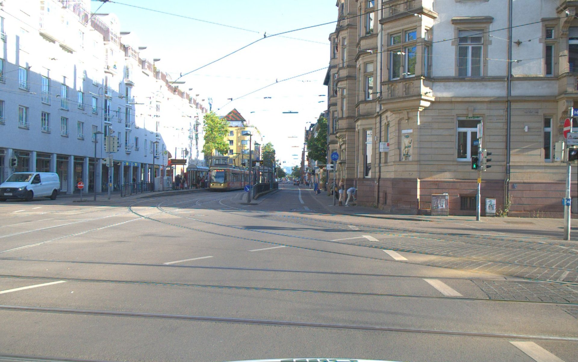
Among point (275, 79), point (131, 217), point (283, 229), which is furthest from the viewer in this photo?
point (275, 79)

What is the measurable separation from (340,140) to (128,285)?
37795mm

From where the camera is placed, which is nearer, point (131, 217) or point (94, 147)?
point (131, 217)

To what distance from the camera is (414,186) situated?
23981 millimetres

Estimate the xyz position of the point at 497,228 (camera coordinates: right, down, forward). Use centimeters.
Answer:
(742, 175, 1768)

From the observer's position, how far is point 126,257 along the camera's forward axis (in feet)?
30.6

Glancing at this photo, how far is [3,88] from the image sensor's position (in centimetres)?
3399

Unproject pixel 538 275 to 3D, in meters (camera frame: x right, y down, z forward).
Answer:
(4.14, 1.57, 8.24)

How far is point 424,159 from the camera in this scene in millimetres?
24025

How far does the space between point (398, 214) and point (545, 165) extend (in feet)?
24.1

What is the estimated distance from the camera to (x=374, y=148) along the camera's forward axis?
30409 mm

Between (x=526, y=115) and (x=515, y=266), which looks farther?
(x=526, y=115)

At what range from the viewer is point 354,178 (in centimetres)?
3280

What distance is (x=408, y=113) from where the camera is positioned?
24384 millimetres

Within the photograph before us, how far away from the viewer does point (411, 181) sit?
24.2 meters

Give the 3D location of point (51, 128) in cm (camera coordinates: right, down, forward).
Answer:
(-2029, -396, 4064)

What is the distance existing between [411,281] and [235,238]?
602 cm

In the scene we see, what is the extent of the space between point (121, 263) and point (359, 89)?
2620 centimetres

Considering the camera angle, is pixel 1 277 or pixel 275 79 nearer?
pixel 1 277

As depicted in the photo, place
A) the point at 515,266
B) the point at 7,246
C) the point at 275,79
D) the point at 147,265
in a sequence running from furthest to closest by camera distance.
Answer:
the point at 275,79 → the point at 7,246 → the point at 515,266 → the point at 147,265

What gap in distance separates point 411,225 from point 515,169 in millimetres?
9109

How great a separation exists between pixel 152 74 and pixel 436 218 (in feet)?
187

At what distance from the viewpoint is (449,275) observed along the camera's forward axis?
27.2ft
